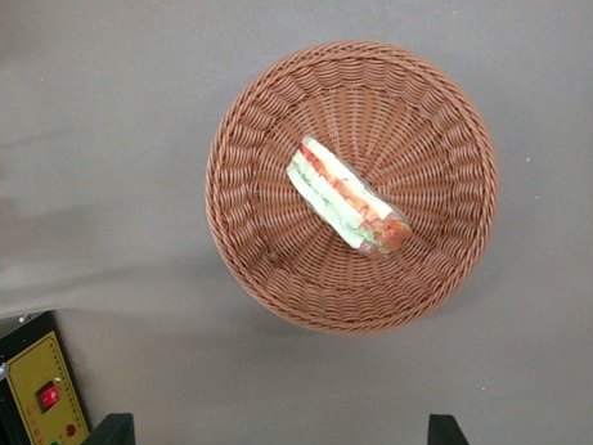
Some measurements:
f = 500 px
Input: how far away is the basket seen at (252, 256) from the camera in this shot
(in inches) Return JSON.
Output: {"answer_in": 21.4}
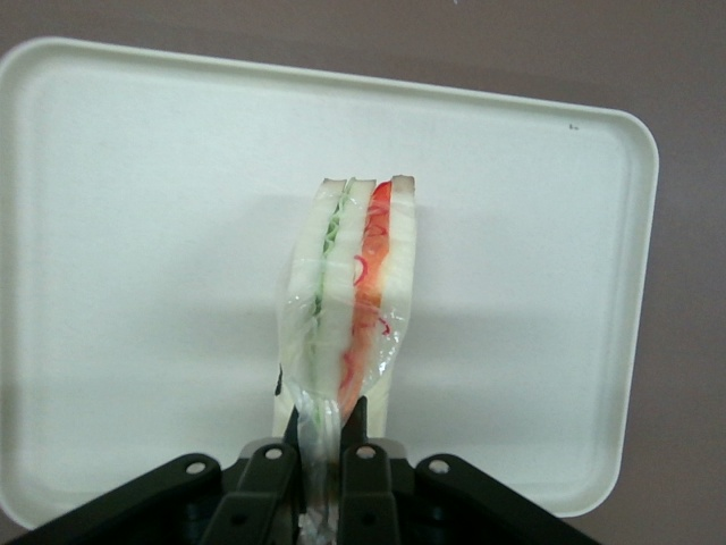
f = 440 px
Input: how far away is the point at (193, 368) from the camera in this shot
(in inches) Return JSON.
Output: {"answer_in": 10.1}
